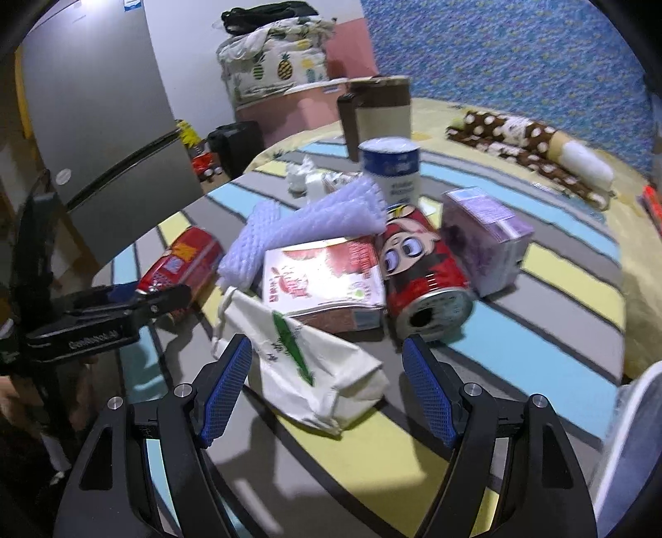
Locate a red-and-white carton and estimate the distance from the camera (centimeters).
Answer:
(323, 277), 15.4 centimeters

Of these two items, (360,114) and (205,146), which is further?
(205,146)

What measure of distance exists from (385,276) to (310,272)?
0.046 m

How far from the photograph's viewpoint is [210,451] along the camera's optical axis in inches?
4.59

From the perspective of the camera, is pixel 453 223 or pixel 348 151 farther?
pixel 348 151

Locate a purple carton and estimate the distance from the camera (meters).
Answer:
(484,236), 0.139 meters

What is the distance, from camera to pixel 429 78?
98.4 cm

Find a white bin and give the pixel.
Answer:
(637, 414)

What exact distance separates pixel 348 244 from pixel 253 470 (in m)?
0.149

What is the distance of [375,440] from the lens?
112 mm

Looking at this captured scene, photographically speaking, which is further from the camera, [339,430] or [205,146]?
[205,146]

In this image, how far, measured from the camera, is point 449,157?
34.9 cm

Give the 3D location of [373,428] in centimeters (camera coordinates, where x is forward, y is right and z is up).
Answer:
(11.7, 2.7, -8.3)

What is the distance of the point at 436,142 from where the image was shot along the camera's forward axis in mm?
589

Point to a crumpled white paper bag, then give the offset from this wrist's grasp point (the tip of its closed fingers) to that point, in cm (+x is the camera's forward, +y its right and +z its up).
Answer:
(306, 373), offset (-1.3, -0.9, -1.1)

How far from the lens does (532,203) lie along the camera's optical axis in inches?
8.90

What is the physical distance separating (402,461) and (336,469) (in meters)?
0.034

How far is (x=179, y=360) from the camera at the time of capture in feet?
0.554

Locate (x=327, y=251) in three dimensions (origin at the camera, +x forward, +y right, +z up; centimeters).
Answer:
(16.1, 0.3, 1.4)

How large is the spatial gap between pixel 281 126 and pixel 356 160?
3.154 feet

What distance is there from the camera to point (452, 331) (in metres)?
0.146

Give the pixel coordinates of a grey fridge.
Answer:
(104, 136)
